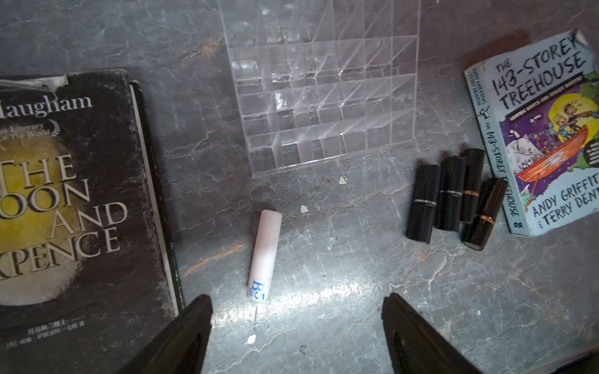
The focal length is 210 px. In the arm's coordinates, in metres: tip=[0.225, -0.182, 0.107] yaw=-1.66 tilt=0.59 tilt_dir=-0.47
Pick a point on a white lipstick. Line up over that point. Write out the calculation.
White lipstick: at (264, 256)
Where the gripper would land: (273, 258)
Error right in the picture ≈ -0.008 m
Error up in the picture ≈ 0.001 m
Picture right, in the arm's axes = (cos(yaw), sin(yaw)) = (cos(-1.66), sin(-1.66)) = (-0.089, -0.996)
Picture up, in the arm's axes = (-sin(yaw), cos(yaw)) = (0.996, -0.089)
Move = error right × picture right + error up × picture up = -0.008 × (-0.089, -0.996) + 0.001 × (0.996, -0.089) = (0.002, 0.008) m
New position = tip + move = (0.225, -0.182) + (0.002, 0.008) = (0.227, -0.174) m
Length of the move = √(0.002² + 0.008²) = 0.008 m
Lined up before the move (within 0.02 m)? 0.008 < 0.02, so yes
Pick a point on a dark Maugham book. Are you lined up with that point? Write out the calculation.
Dark Maugham book: at (64, 194)
Where the gripper would land: (273, 258)
Error right in the picture ≈ -0.143 m
Error up in the picture ≈ 0.049 m
Picture right, in the arm's axes = (cos(yaw), sin(yaw)) = (cos(-1.66), sin(-1.66)) = (-0.089, -0.996)
Picture up, in the arm's axes = (-sin(yaw), cos(yaw)) = (0.996, -0.089)
Move = error right × picture right + error up × picture up = -0.143 × (-0.089, -0.996) + 0.049 × (0.996, -0.089) = (0.062, 0.138) m
New position = tip + move = (0.225, -0.182) + (0.062, 0.138) = (0.287, -0.044) m
Length of the move = √(0.062² + 0.138²) = 0.151 m
Lined up (within 0.02 m)? 0.151 ≥ 0.02, so no
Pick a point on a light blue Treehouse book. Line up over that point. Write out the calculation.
Light blue Treehouse book: at (545, 130)
Where the gripper would land: (273, 258)
Error right in the picture ≈ 0.312 m
Error up in the picture ≈ 0.119 m
Picture right, in the arm's axes = (cos(yaw), sin(yaw)) = (cos(-1.66), sin(-1.66)) = (-0.089, -0.996)
Picture up, in the arm's axes = (-sin(yaw), cos(yaw)) = (0.996, -0.089)
Move = error right × picture right + error up × picture up = 0.312 × (-0.089, -0.996) + 0.119 × (0.996, -0.089) = (0.091, -0.321) m
New position = tip + move = (0.225, -0.182) + (0.091, -0.321) = (0.316, -0.503) m
Length of the move = √(0.091² + (-0.321)²) = 0.334 m
Lined up before the move (within 0.02 m)? 0.334 ≥ 0.02, so no
